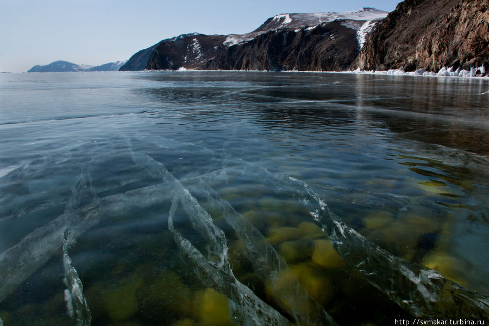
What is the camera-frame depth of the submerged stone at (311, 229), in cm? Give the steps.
Edges: (298, 226), (325, 236)
True span across the line of sight ≈ 41.7 cm
Span in the image = √((325 − 298)² + (236 − 226)²) = 29 px
Focal length ≈ 290 px
Distance = focal length × true span ÷ span in the image = 290 × 41.7 ÷ 29 = 417.0 cm
